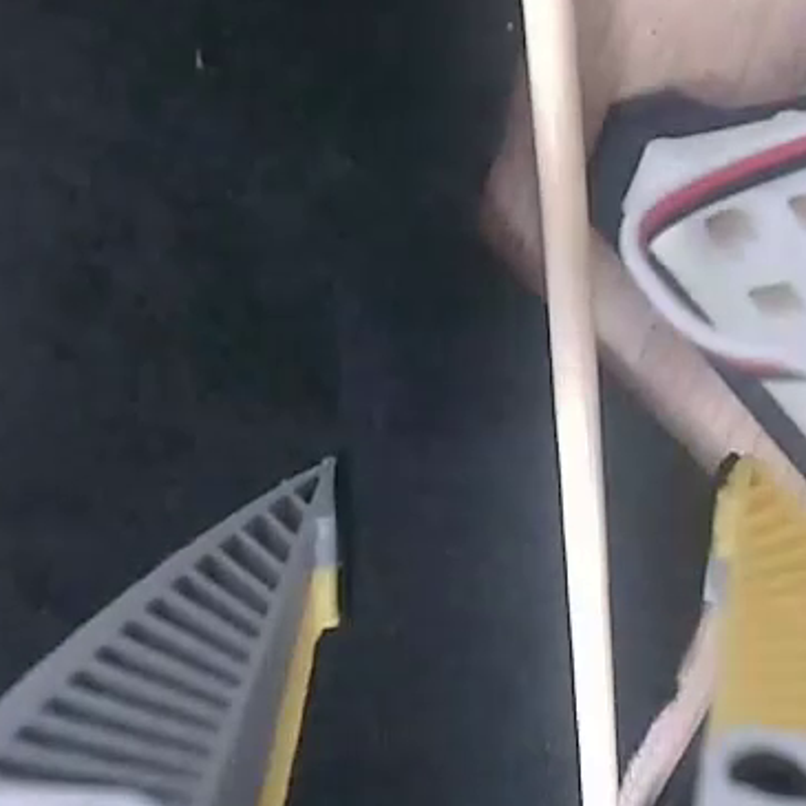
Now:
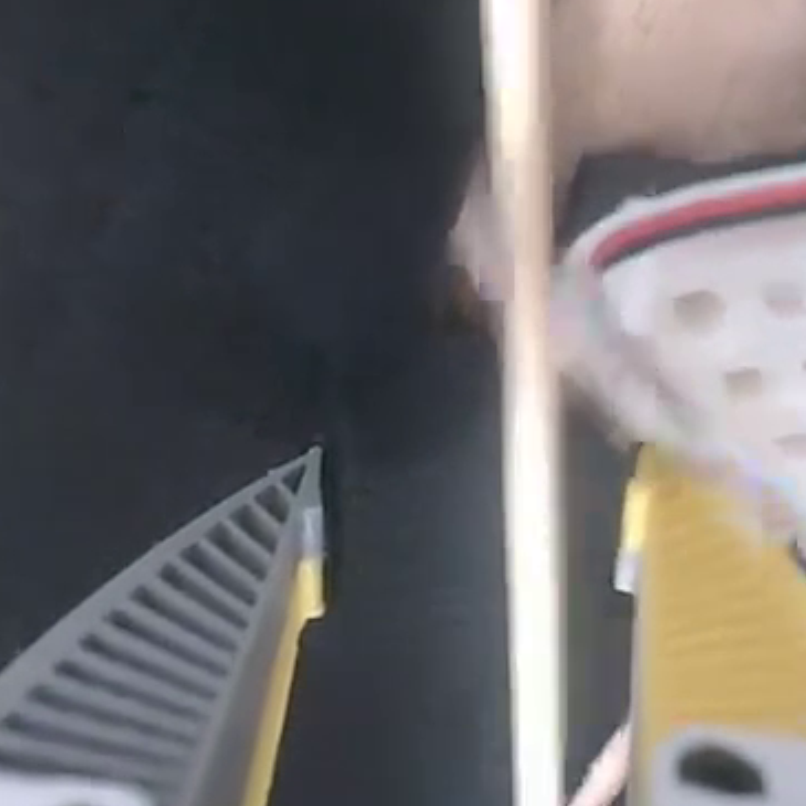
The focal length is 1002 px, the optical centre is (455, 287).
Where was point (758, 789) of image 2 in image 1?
moved
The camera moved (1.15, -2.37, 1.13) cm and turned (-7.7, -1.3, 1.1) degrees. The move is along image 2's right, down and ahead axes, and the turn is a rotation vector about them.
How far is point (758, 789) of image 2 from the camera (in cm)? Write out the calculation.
In image 1: it moved, so can't triangulate
Depth ≈ 7.3 cm
